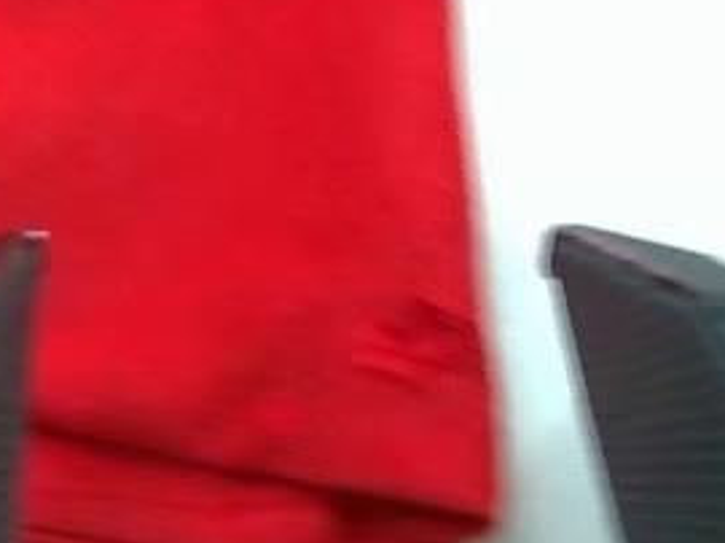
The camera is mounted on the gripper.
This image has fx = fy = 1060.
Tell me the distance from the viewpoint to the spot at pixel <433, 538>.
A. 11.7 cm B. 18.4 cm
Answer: A.
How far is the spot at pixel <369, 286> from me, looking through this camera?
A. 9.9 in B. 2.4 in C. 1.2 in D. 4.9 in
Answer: D.
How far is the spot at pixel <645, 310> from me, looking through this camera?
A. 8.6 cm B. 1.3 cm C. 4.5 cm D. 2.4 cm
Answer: A.
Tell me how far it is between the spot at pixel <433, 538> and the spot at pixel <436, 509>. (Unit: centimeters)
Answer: 0.3 cm
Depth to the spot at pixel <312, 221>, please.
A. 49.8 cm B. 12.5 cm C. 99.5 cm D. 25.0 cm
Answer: B.
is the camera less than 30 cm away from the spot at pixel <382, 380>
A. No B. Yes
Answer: B.
